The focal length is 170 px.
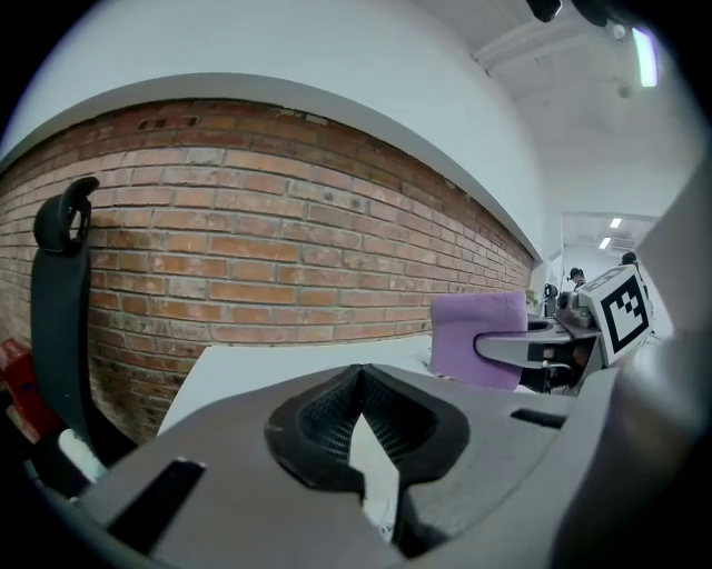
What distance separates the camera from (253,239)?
1.262 feet

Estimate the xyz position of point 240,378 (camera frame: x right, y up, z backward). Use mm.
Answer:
(-252, -206, -292)

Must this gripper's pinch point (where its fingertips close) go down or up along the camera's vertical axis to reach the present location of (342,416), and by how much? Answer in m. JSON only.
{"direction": "down", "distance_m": 0.017}

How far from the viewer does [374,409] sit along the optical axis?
0.082 m

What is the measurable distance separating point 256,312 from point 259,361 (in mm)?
130

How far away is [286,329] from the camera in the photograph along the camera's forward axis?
1.495ft

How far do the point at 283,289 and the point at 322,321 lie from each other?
0.152m

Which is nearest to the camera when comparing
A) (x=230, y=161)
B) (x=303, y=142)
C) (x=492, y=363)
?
(x=492, y=363)

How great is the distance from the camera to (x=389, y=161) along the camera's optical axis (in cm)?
51.4

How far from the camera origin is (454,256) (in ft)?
2.416

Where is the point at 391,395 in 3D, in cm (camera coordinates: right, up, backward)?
(1.6, -5.3, -7.0)

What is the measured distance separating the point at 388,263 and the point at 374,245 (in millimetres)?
87

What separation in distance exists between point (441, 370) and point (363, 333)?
1.326 ft

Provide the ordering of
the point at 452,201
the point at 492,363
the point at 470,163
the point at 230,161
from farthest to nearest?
1. the point at 452,201
2. the point at 470,163
3. the point at 230,161
4. the point at 492,363

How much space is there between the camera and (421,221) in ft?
2.012

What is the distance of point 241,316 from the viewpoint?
0.397 m

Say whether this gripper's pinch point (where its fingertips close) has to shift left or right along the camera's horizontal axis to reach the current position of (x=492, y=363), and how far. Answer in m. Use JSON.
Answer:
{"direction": "right", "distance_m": 0.147}

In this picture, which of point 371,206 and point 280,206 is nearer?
point 280,206

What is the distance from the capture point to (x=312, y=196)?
1.415 ft

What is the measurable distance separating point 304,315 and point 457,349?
0.406 metres

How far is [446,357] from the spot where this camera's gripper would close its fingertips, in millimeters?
127

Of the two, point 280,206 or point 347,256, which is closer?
point 280,206

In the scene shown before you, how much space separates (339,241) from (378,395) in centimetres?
45.2

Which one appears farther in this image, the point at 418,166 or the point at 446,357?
the point at 418,166

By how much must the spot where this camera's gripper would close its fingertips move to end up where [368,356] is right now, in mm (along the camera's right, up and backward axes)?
(26, -170, -380)

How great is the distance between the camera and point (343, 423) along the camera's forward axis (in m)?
0.075

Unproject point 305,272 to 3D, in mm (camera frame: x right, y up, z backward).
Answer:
(-146, 30, -457)
